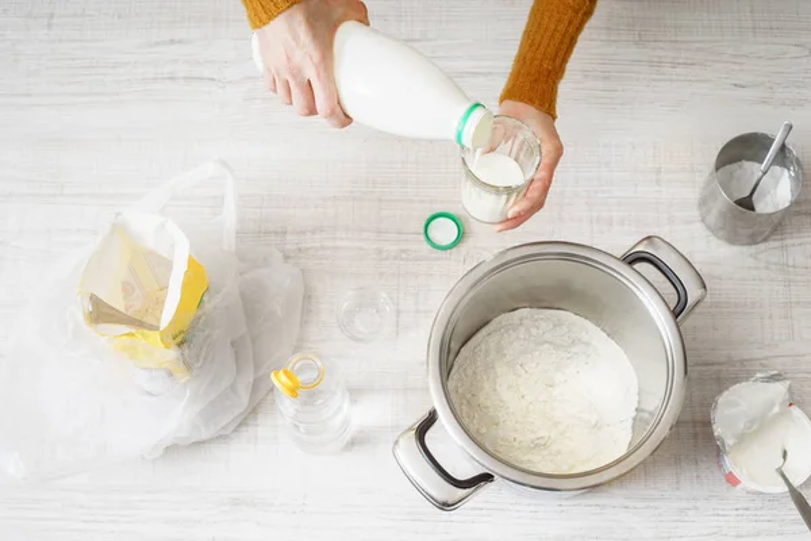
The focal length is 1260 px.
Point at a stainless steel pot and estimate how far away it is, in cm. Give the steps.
Position in the image: (585, 299)
Endpoints: (399, 461), (688, 261)
Span in the image = sqrt((688 - 399)^2 + (461 - 261)^2) = 351 px
Real span: about 31.9 cm
Depth = focal length * real span / span in the image = 1260 * 31.9 / 351 = 114.5 cm
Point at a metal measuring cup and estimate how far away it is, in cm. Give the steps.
Position in the image: (725, 200)
Endpoints: (722, 240), (772, 135)
Span in the image = sqrt((772 - 722)^2 + (240 - 135)^2) = 116 px
Real span: about 11.6 cm
Depth = focal length * real span / span in the image = 1260 * 11.6 / 116 = 126.0 cm
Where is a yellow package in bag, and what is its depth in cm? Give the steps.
Position in the image: (143, 291)
Endpoints: (133, 214), (156, 368)
Span in the image = sqrt((156 - 133)^2 + (368 - 214)^2) = 156 px
Real span: about 14.3 cm
Depth = focal length * real span / span in the image = 1260 * 14.3 / 156 = 115.5 cm
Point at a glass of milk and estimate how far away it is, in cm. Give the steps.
Position in the image: (499, 169)
Endpoints: (475, 218), (522, 122)
Span in the image = sqrt((522 - 475)^2 + (218 - 122)^2) = 107 px
Real span: about 9.9 cm
Depth = focal length * real span / span in the image = 1260 * 9.9 / 107 = 116.6 cm
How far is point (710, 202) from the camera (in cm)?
127.4
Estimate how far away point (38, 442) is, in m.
1.20
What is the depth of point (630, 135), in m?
1.33
